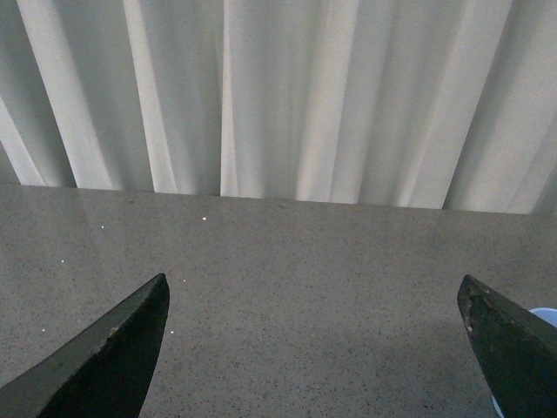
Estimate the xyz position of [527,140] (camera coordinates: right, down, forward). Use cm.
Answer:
(42.3, -12.4, 58.2)

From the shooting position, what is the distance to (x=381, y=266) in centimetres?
52.6

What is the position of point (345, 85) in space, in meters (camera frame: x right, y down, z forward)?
(0.106, -0.204, 0.551)

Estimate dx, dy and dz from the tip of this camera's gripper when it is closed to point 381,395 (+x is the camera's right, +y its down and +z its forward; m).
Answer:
(0.095, 0.161, 0.245)

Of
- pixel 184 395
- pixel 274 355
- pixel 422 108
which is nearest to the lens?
pixel 184 395

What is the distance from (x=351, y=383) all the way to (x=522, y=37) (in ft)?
1.80

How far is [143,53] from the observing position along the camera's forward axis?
53.2cm

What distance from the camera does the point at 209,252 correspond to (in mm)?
544

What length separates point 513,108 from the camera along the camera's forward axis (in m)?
0.56

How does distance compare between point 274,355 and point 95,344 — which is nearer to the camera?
point 95,344

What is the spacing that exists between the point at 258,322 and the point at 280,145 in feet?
1.15

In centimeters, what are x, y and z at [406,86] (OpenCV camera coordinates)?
(21.3, -21.0, 57.1)

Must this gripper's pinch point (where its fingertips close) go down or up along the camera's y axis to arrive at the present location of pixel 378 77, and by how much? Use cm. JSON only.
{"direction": "up", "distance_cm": 23.8}

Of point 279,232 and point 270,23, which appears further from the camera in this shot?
point 279,232

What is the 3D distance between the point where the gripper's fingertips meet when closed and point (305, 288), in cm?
38.7

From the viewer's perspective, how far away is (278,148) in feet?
2.16

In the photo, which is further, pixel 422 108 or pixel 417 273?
pixel 422 108

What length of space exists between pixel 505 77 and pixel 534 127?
100 millimetres

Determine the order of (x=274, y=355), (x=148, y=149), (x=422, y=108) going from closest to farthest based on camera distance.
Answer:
1. (x=274, y=355)
2. (x=422, y=108)
3. (x=148, y=149)

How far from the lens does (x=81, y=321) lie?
415 mm

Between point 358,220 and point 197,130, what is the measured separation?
1.126 feet

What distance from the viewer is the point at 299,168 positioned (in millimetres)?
671

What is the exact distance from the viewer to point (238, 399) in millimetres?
339

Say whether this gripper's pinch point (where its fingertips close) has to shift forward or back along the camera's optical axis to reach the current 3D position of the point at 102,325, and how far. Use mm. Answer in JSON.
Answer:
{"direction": "back", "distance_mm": 26}

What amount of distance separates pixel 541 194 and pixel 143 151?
2.541 feet

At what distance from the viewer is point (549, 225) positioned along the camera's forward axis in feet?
2.13

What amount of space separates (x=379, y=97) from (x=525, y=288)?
1.192 feet
